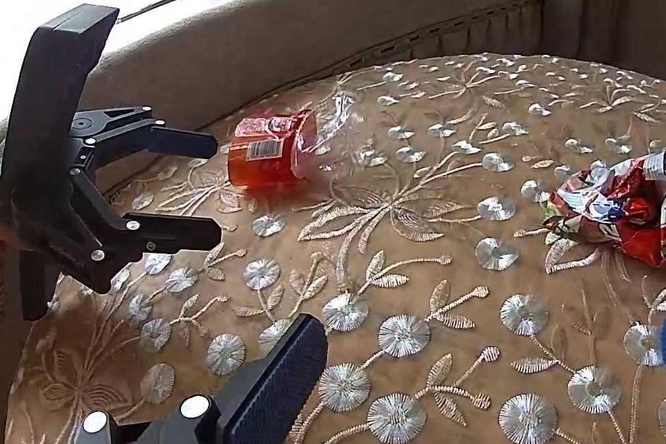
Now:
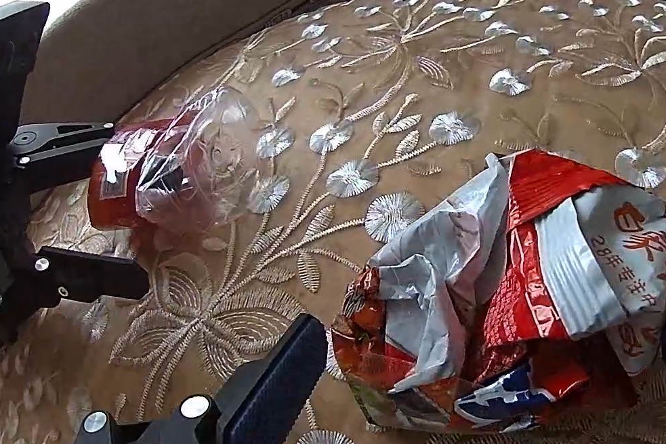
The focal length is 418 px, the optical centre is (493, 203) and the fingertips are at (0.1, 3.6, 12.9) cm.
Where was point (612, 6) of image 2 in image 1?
[590, 73]
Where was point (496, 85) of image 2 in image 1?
[533, 111]
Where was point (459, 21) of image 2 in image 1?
[498, 78]
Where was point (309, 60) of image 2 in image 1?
[400, 93]
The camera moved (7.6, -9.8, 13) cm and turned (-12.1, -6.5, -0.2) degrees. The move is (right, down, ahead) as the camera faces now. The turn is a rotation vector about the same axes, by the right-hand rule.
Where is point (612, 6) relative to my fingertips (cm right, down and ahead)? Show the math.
In image 1: (590, 73)
Lens distortion: too large to triangulate
Estimated depth ≈ 27.7 cm
Right of the camera ≈ 8.8 cm
Down from the camera ≈ -14.7 cm
From the fingertips = (right, down, depth) − fingertips = (8.8, -14.7, 27.7) − (0.1, 3.6, 12.9) = (8.7, -18.3, 14.8) cm
Between the fingers? no
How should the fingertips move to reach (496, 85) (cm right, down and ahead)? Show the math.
In image 1: (533, 111)
Lens distortion: small
Without the rotation = (533, 111) rotated by (12.1, 6.5, 0.2) degrees = (587, 10)
Disparity in x = 587 − 496 = 91 px
Pixels from centre = 587 − 493 = 94 px
Depth = (focal length × move right − pixels from centre × move ahead) / disparity = (418 × 7.6 − 94 × 13) / 91 = (3176.8 − 1222) / 91 = 1954.8 / 91 = 21.5 cm
Right of the camera ≈ 0.2 cm
Down from the camera ≈ -6.3 cm
From the fingertips = (right, down, depth) − fingertips = (0.2, -6.3, 21.5) − (0.1, 3.6, 12.9) = (0.1, -9.9, 8.6) cm
Between the fingers? no
